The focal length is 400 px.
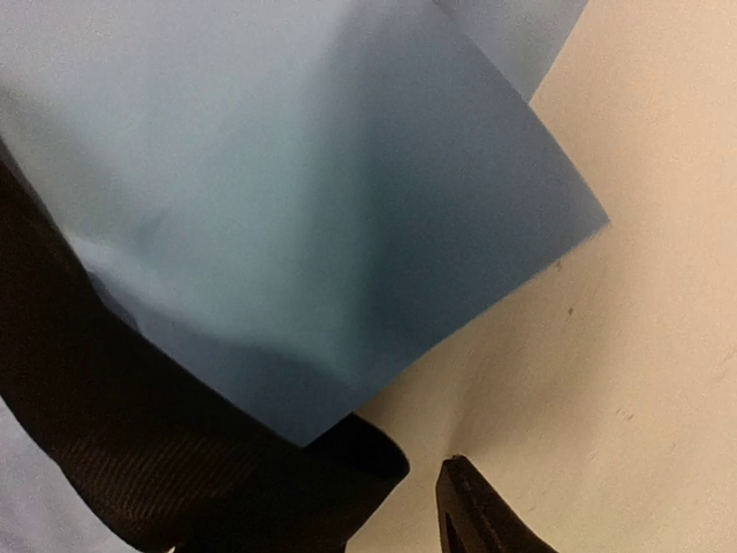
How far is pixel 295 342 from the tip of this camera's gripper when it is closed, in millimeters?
40

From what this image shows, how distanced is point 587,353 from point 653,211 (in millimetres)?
51

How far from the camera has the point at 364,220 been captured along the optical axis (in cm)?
10.2

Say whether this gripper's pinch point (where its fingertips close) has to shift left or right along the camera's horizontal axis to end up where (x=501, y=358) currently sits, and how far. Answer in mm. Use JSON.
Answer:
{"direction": "right", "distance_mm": 36}

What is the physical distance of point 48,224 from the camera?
10.0 cm

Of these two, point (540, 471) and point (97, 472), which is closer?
point (97, 472)

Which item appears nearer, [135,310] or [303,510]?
[303,510]

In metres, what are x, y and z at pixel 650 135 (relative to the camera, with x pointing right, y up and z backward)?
(0.098, 0.048, -0.103)

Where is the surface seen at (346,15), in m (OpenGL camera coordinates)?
(-0.004, 0.081, -0.105)

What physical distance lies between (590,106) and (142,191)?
14.0 cm

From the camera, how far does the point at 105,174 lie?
4.02 inches

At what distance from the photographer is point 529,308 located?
3.99 inches

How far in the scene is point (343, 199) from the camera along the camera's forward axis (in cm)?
10.2

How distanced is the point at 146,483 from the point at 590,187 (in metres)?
0.14

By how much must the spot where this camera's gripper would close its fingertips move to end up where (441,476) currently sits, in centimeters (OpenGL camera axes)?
(2.0, -0.3, -0.3)

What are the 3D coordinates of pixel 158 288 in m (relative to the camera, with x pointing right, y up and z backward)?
(-0.056, -0.003, -0.100)

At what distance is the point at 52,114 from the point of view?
0.343 ft

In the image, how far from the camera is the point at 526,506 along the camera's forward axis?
0.10 metres

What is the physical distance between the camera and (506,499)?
3.87 inches

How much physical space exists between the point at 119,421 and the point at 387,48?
12.2cm

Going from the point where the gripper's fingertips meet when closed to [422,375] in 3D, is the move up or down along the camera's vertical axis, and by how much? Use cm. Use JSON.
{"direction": "up", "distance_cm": 2.6}

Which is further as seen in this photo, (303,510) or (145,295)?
(145,295)

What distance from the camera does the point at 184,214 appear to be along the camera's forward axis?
0.10 m

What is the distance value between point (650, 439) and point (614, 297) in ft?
0.17

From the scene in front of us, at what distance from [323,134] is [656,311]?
0.11 metres
